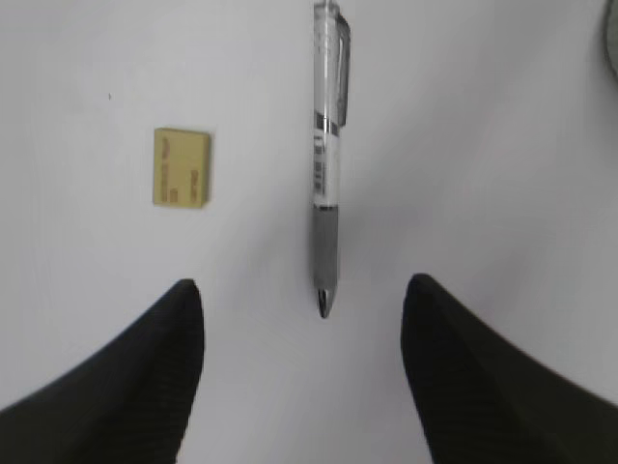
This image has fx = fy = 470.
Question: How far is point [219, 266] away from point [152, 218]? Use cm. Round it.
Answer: 4

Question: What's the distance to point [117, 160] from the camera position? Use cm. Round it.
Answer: 21

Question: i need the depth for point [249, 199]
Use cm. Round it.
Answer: 22

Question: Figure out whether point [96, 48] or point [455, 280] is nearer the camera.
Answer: point [96, 48]

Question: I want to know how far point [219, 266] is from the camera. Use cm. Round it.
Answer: 22

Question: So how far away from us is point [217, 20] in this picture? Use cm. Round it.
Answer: 20

